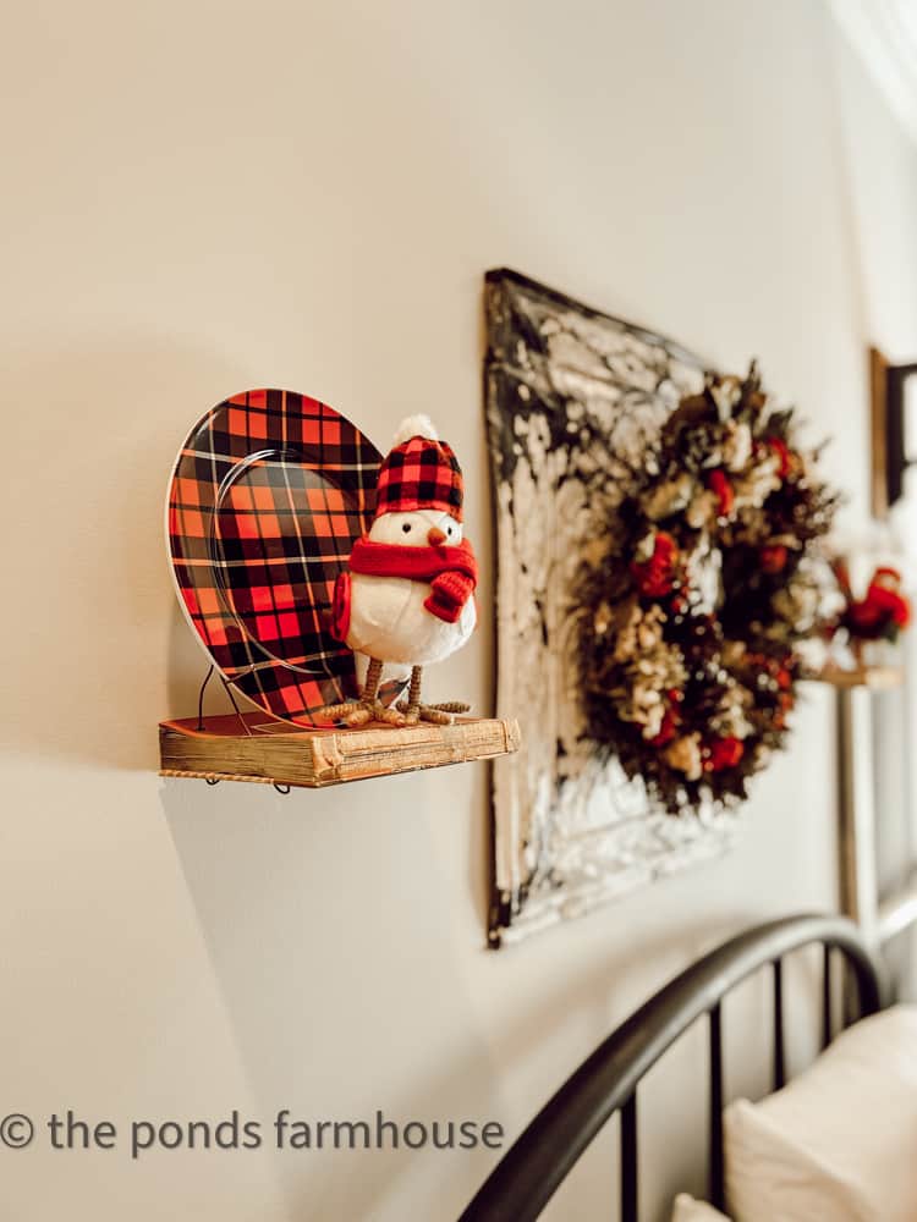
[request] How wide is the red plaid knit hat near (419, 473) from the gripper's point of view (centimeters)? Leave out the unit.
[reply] 5.4
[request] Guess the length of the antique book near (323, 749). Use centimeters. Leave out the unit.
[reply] 23.0
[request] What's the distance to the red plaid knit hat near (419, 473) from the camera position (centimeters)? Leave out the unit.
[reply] 104.3
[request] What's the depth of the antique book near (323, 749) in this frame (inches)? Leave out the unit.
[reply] 38.1
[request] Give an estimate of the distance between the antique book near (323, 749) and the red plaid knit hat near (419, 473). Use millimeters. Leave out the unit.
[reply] 200
